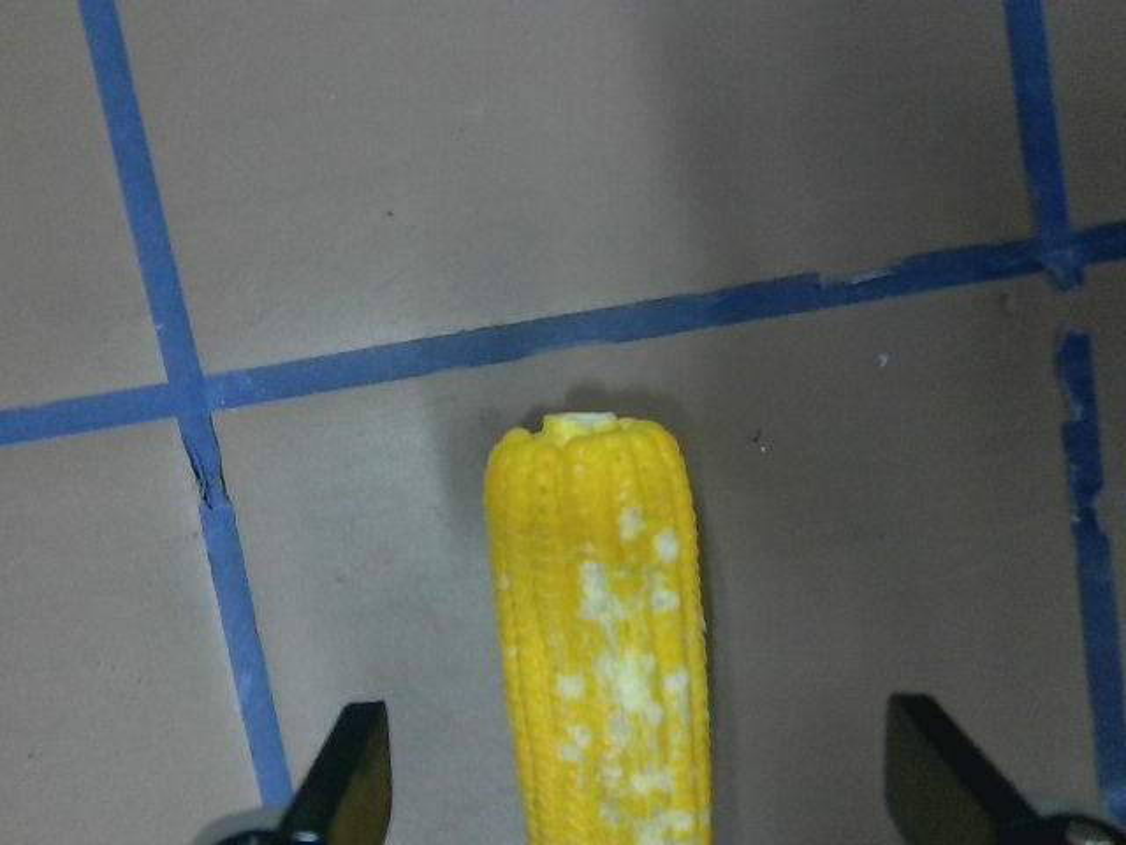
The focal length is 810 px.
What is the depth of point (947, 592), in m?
0.227
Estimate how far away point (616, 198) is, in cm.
21.6
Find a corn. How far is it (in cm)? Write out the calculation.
Pixel: (588, 500)
Opposite edges: (501, 640), (703, 623)
Span in the image = sqrt((703 - 501)^2 + (640 - 623)^2) = 203 px
Actual span ≈ 4.9 cm
Depth = focal length * actual span / span in the image = 810 * 4.9 / 203 = 19.6 cm
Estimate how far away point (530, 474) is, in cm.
19.1
